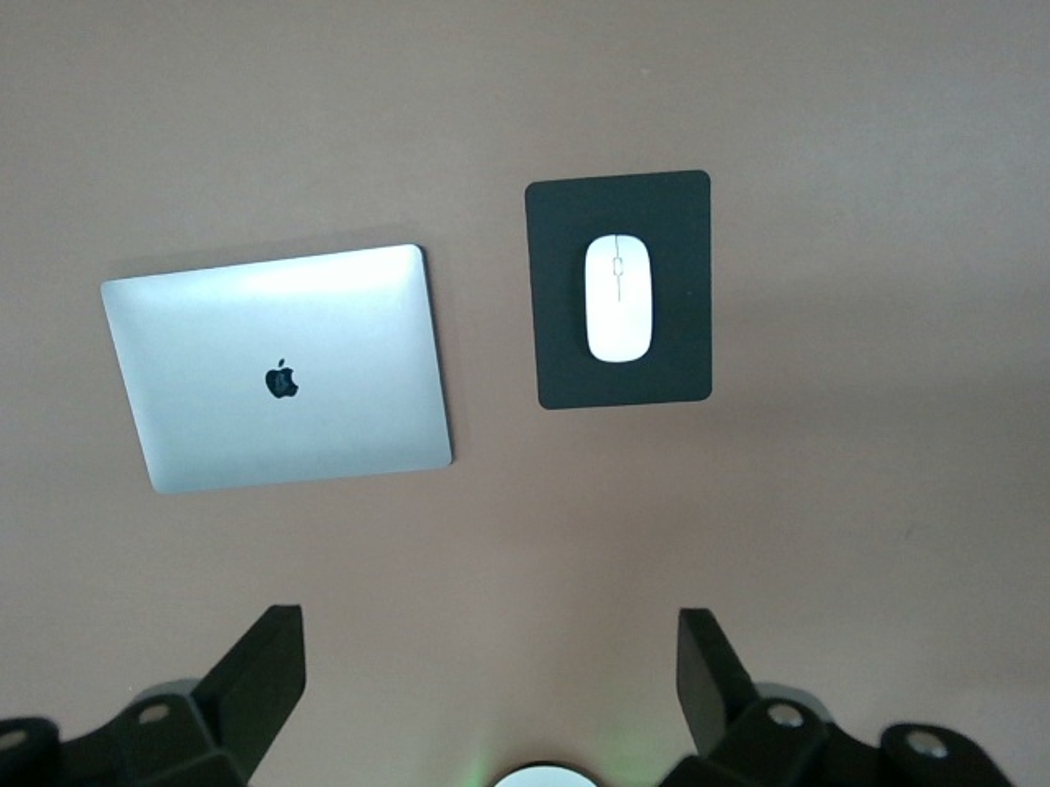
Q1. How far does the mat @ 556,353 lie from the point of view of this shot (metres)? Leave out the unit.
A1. 0.600

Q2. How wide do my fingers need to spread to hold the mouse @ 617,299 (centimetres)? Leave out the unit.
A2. 6.0

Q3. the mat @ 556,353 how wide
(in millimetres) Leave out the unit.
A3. 164

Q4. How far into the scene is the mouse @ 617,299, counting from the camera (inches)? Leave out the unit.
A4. 22.1

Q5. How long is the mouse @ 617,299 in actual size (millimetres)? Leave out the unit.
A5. 111

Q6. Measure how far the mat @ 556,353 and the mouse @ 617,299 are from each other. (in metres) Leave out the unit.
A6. 0.079

